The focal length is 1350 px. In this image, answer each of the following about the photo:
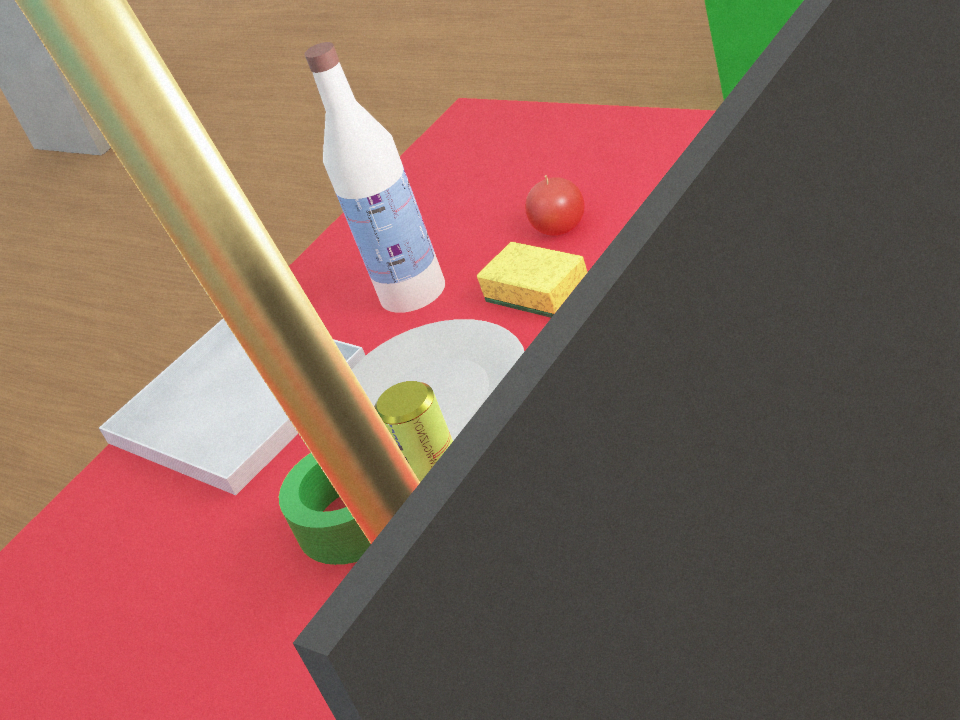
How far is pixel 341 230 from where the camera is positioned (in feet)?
5.41

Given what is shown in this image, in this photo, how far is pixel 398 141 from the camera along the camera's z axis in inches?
141.36

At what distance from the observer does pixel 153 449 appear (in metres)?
1.37

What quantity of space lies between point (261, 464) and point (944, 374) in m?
0.65

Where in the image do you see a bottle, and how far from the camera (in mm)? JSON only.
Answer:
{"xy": [374, 193], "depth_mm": 1380}

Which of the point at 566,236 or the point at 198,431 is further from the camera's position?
the point at 566,236

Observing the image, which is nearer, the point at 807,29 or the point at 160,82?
the point at 160,82

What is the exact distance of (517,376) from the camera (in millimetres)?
671

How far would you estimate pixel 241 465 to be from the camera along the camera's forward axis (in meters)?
1.31

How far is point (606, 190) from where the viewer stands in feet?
5.08

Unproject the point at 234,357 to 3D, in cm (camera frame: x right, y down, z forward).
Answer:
(-27.2, -0.3, 149.2)

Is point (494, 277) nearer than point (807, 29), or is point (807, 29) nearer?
point (807, 29)

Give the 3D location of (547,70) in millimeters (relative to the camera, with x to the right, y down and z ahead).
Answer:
(184, -789, 3667)

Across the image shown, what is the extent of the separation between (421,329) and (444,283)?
0.347 ft

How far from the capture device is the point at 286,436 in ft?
4.41

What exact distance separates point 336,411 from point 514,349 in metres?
0.49

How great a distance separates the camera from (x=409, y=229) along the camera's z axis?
141.9 centimetres

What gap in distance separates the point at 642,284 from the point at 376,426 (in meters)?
0.24
